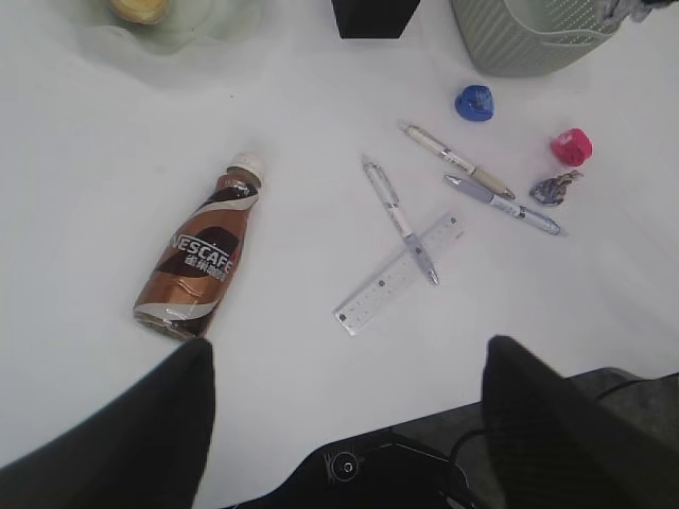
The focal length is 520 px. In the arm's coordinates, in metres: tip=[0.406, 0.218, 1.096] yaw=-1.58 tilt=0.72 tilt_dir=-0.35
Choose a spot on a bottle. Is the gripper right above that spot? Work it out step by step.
Bottle: pixel (183, 294)
Going straight down, the gripper lands at: (226, 392)
Error right in the picture ≈ -0.042 m
Error up in the picture ≈ 0.069 m
Picture right, in the arm's axes = (cos(yaw), sin(yaw)) = (cos(-1.58), sin(-1.58)) = (-0.009, -1.000)
Picture up, in the arm's axes = (-sin(yaw), cos(yaw)) = (1.000, -0.009)
Move = error right × picture right + error up × picture up = -0.042 × (-0.009, -1.000) + 0.069 × (1.000, -0.009) = (0.069, 0.041) m
Goal = tip + move = (0.406, 0.218) + (0.069, 0.041) = (0.475, 0.259) m
Length of the move = √(0.069² + 0.041²) = 0.080 m
Lined up (within 0.02 m)? 0.080 ≥ 0.02, so no
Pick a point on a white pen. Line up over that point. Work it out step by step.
White pen: pixel (373, 170)
Going straight down, the gripper lands at: (226, 392)
Error right in the picture ≈ 0.128 m
Error up in the picture ≈ 0.214 m
Picture right, in the arm's axes = (cos(yaw), sin(yaw)) = (cos(-1.58), sin(-1.58)) = (-0.009, -1.000)
Picture up, in the arm's axes = (-sin(yaw), cos(yaw)) = (1.000, -0.009)
Move = error right × picture right + error up × picture up = 0.128 × (-0.009, -1.000) + 0.214 × (1.000, -0.009) = (0.213, -0.130) m
Goal = tip + move = (0.406, 0.218) + (0.213, -0.130) = (0.619, 0.088) m
Length of the move = √(0.213² + (-0.130)²) = 0.250 m
Lined up to begin with (within 0.02 m)? 0.250 ≥ 0.02, so no
